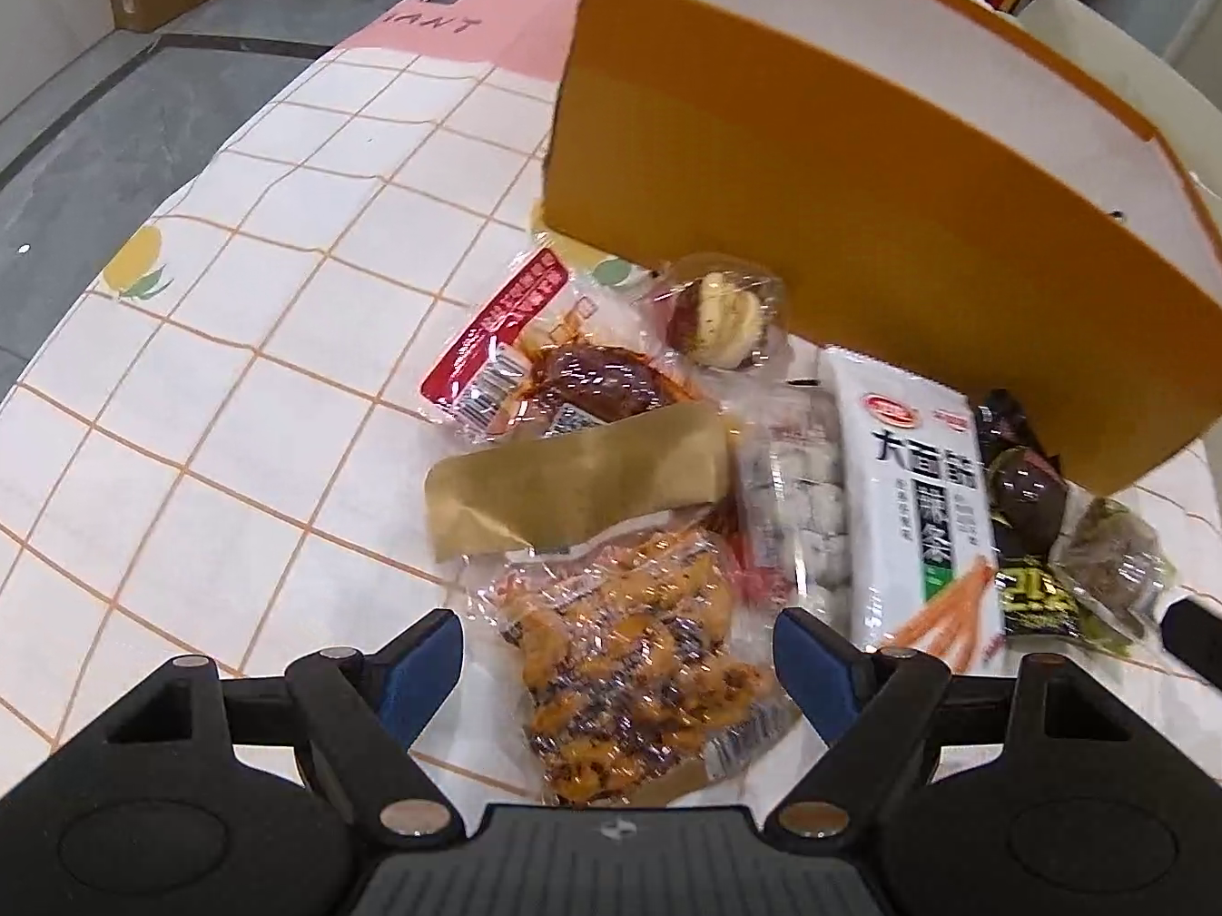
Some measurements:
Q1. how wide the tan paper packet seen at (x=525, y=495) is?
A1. 2.8 cm

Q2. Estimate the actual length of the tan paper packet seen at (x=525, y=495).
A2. 8.7 cm

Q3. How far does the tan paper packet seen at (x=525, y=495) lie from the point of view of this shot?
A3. 17.6 cm

